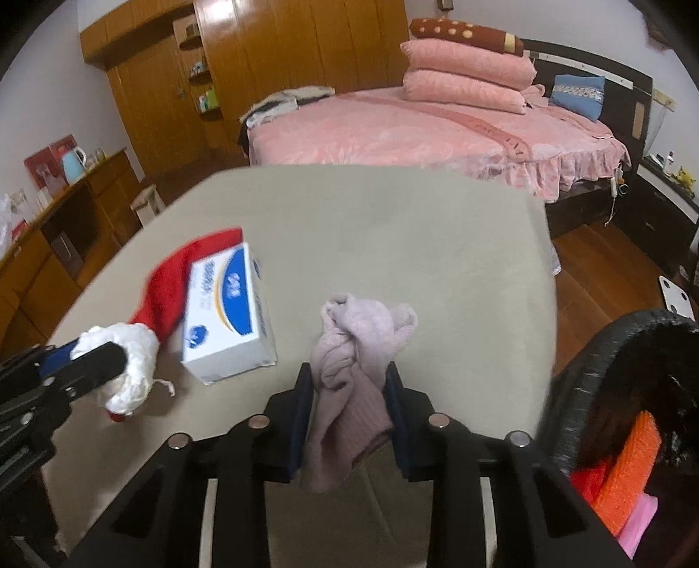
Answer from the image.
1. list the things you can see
Black gripper, bunched pale pink cloth, white and blue box, red cloth, crumpled white item, dark basket with colourful items, table, bed with pillows and wooden cabinets.
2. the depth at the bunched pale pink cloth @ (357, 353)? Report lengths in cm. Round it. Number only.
11
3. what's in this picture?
A wrist-level view of black gripper fingers at a pale table with a bunched cloth, a white and blue box and a dark basket, with a pink bed in the background.
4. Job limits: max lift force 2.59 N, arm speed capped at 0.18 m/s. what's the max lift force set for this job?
The max lift force is 2.59 N.
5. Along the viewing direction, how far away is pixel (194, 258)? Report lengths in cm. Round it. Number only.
21
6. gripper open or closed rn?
Open, fingers apart
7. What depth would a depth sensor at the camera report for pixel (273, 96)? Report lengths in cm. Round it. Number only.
143
